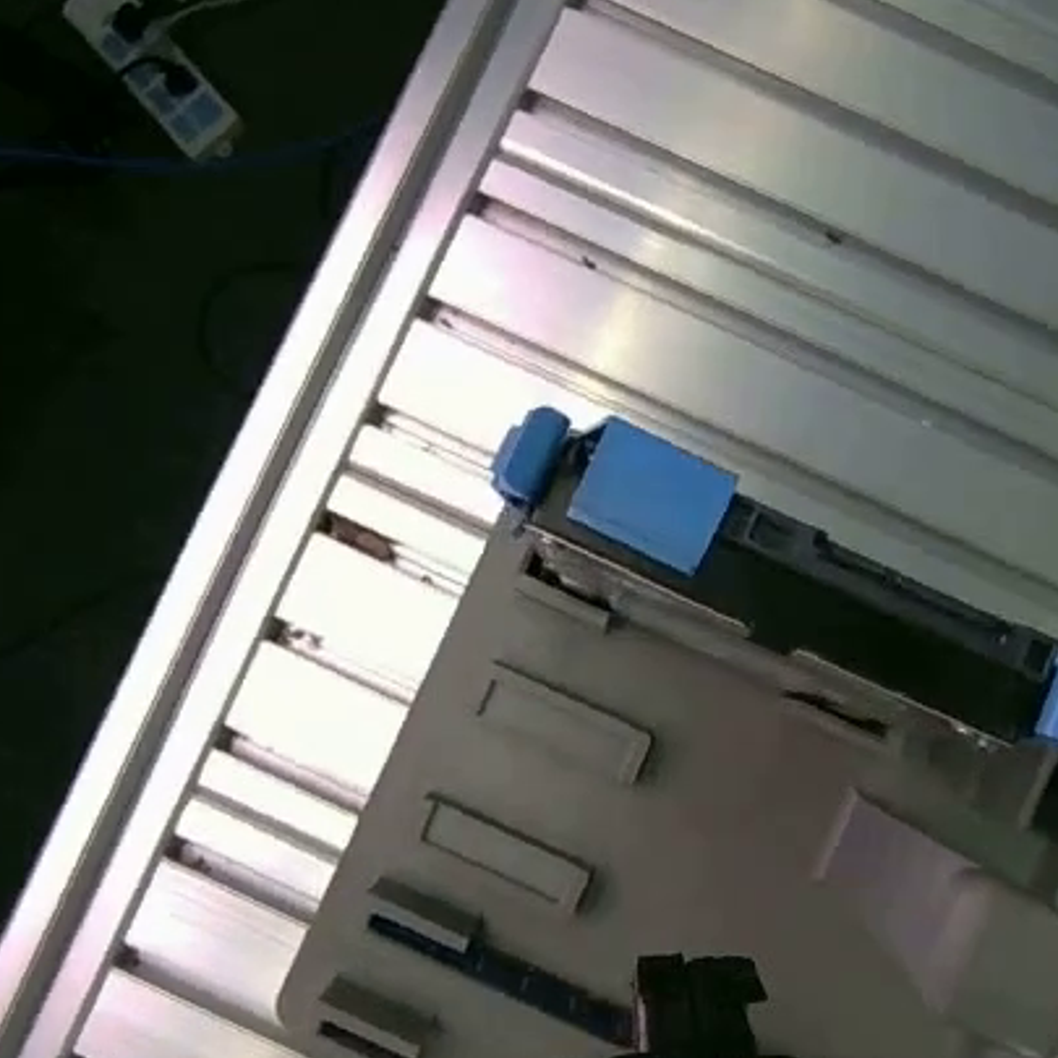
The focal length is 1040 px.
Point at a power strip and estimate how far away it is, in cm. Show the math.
Position in the image: (197, 118)
Endpoints: (130, 90), (177, 48)
Apparent size = sqrt((177 - 130)^2 + (90 - 48)^2) = 63 px
Physical size: about 7.0 cm
Distance = focal length * physical size / apparent size = 1040 * 7.0 / 63 = 115.6 cm
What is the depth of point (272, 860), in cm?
34.4
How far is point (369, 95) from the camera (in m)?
1.193
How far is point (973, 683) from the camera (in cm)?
19.2
